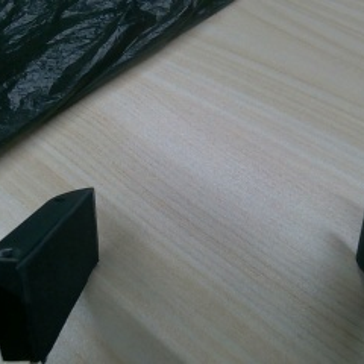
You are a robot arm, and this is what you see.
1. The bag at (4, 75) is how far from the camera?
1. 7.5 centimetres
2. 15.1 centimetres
2
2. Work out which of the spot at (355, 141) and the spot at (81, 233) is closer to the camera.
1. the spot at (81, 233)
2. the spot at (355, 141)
1
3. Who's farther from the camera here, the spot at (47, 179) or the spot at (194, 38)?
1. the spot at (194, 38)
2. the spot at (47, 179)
1
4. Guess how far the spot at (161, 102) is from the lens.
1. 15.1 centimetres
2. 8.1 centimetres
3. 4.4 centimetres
1
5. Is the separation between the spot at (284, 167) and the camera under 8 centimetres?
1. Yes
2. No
2
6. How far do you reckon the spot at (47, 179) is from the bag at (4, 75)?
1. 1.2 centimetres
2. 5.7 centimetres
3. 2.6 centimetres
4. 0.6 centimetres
2
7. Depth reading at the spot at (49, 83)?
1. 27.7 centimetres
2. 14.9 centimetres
2
